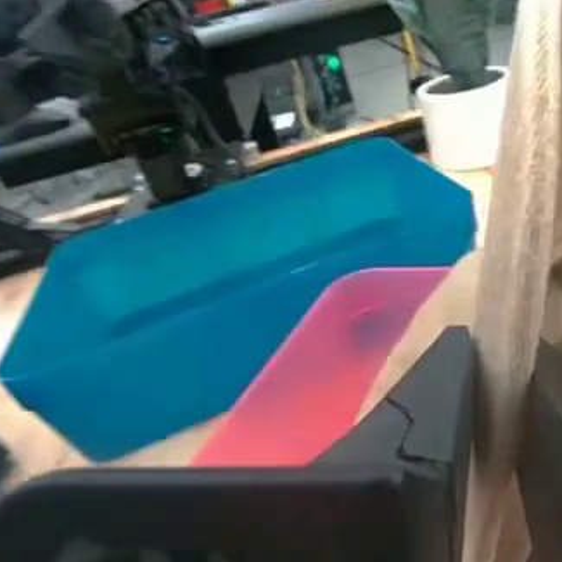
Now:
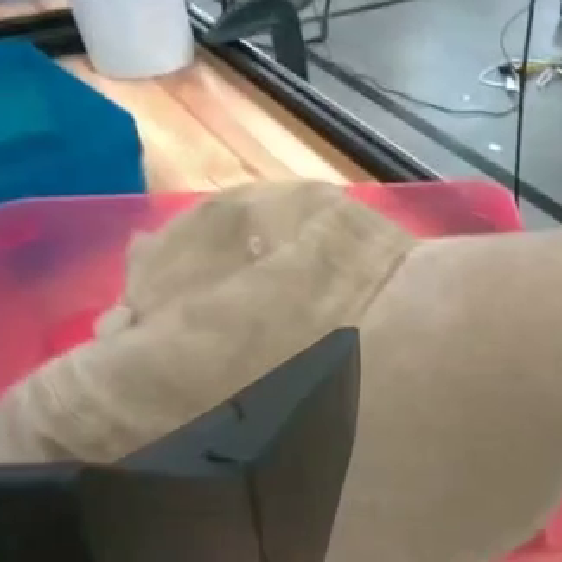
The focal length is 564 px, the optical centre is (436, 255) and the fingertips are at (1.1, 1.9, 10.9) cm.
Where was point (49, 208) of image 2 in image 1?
[388, 275]
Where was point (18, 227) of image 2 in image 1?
[360, 294]
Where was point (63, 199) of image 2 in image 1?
[401, 266]
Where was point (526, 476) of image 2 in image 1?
out of view
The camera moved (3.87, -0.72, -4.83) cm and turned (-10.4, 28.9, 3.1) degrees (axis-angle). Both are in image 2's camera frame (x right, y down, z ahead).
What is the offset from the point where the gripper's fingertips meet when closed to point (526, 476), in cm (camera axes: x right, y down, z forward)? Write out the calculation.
Match in image 1: out of view, so can't triangulate
Estimated depth ~ 13.7 cm
Right of the camera = (x - centre x) * depth / focal length = (526 - 436) * 13.7 / 564 = 2.2 cm
Down from the camera = (y - centre y) * depth / focal length = (476 - 255) * 13.7 / 564 = 5.4 cm
Offset = (right, down, depth) - fingertips = (2.2, 5.4, 13.7) - (1.1, 1.9, 10.9) = (1.1, 3.5, 2.8) cm
Between the fingers? no
